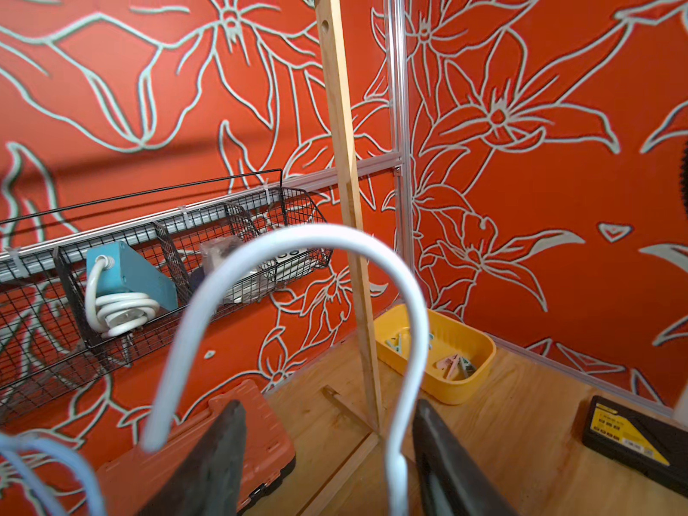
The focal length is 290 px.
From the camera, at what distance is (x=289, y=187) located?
0.555 m

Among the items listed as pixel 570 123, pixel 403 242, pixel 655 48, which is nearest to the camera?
pixel 655 48

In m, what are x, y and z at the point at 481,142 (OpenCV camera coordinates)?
(0.298, -0.238, 0.639)

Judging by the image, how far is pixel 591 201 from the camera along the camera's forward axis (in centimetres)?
53.9

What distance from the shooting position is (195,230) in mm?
469

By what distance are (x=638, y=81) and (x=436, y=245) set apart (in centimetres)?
46.5

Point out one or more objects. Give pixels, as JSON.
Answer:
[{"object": "white wire hanger", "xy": [315, 232]}]

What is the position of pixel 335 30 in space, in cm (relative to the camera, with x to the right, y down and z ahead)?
(-0.9, -20.4, 27.1)

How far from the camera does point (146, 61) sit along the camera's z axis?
39.0 centimetres

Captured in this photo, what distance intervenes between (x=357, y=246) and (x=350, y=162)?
265mm

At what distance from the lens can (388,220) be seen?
2.702 ft

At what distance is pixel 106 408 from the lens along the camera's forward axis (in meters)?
0.454

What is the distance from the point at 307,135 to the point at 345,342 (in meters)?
0.471

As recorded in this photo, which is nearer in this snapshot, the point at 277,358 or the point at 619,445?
the point at 619,445

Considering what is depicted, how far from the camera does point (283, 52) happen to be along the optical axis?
522mm

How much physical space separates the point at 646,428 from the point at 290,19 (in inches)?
33.57

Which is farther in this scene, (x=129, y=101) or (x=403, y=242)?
(x=403, y=242)

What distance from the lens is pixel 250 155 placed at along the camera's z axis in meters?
0.522
